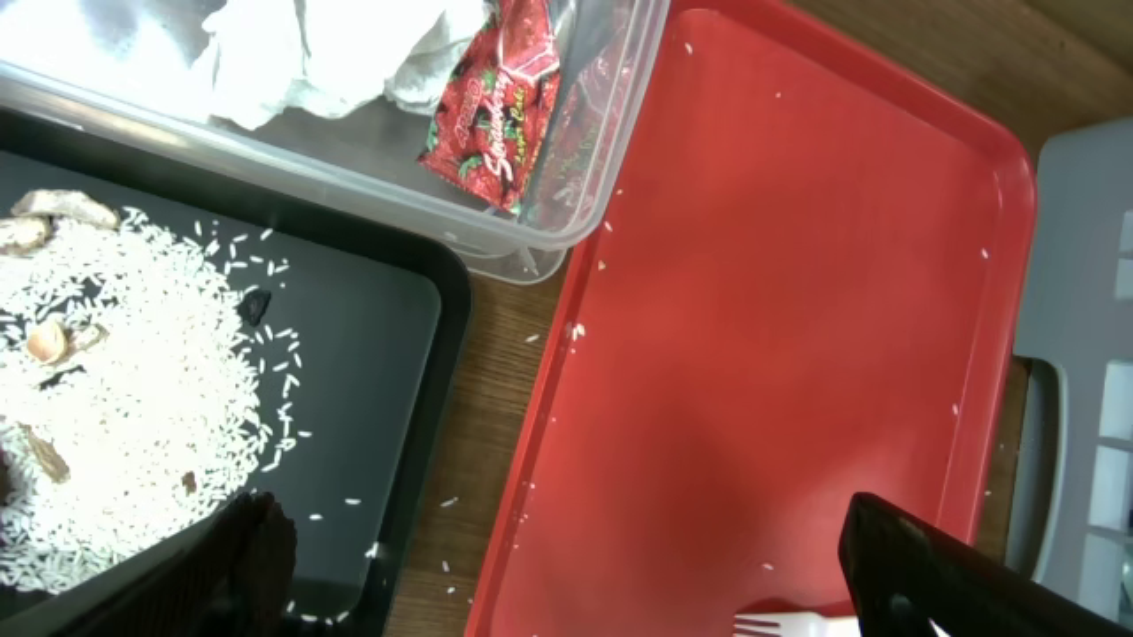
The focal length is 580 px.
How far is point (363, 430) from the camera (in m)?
0.265
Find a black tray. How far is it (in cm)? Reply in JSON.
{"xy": [376, 299], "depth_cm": 26.8}
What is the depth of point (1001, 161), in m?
0.385
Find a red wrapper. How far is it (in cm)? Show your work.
Position in the image: (498, 99)
Edges: (451, 80), (549, 115)
Apparent size = sqrt((549 - 451)^2 + (115 - 80)^2) = 104 px
Actual size ≈ 5.0 cm
Depth = focal length * actual size / apparent size = 580 * 5.0 / 104 = 27.9 cm
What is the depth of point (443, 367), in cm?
26.7
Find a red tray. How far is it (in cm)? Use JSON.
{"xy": [792, 289], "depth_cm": 33.7}
